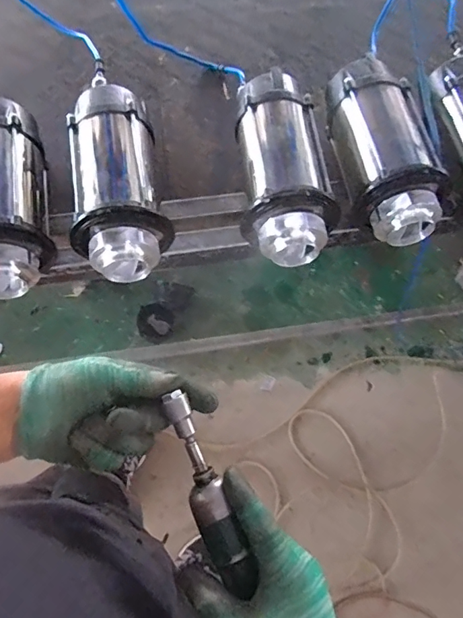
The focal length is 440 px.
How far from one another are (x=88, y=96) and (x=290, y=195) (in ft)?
1.172

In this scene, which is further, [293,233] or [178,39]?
[178,39]

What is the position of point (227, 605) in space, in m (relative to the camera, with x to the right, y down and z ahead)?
(-0.003, 0.215, 0.320)

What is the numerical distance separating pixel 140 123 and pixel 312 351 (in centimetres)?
105.6

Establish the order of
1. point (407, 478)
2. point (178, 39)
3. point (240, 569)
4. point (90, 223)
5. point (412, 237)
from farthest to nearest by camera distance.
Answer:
point (407, 478), point (178, 39), point (412, 237), point (90, 223), point (240, 569)

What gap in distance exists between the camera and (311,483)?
4.484 feet

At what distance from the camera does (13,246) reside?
23.56 inches

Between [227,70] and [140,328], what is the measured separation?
0.905 meters

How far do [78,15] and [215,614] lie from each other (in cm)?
111.2

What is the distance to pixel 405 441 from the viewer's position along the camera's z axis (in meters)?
1.409

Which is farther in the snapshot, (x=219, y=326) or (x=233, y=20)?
(x=219, y=326)

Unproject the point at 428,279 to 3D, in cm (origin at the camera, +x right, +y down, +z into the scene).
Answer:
(74.0, -11.0, 165.7)

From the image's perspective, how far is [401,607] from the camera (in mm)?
1227

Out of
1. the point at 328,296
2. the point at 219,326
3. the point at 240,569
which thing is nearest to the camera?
the point at 240,569

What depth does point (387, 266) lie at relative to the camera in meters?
1.723

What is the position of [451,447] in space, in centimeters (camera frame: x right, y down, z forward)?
(91.7, 57.7, 184.1)

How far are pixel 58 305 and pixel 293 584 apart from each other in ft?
4.578

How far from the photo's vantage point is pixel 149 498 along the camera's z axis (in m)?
1.390

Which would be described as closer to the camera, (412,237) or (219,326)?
(412,237)

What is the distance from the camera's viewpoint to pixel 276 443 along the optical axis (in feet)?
4.634

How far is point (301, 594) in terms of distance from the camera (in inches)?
12.52

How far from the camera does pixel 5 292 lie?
0.633 metres

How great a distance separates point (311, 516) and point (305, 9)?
1348 millimetres
